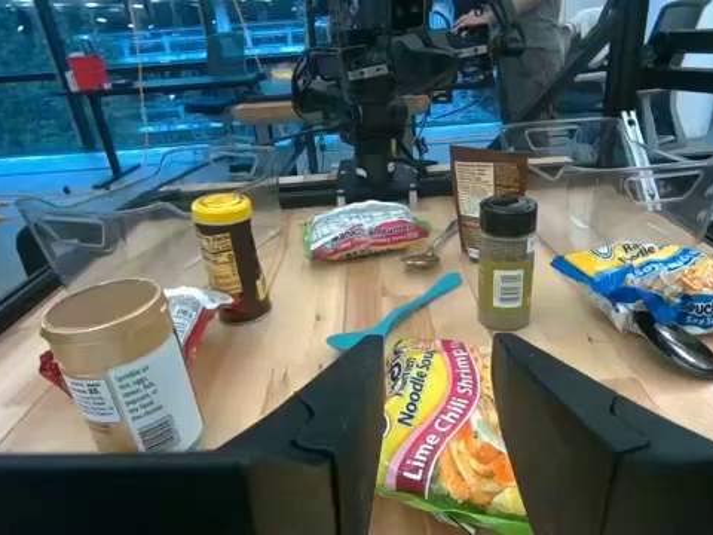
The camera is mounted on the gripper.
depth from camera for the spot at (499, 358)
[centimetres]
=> 9.7 centimetres
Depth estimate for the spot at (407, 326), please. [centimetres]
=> 41.8 centimetres
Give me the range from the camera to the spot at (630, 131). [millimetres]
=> 648 millimetres
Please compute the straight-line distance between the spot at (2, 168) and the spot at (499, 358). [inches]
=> 220.1 inches
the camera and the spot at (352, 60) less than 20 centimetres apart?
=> no
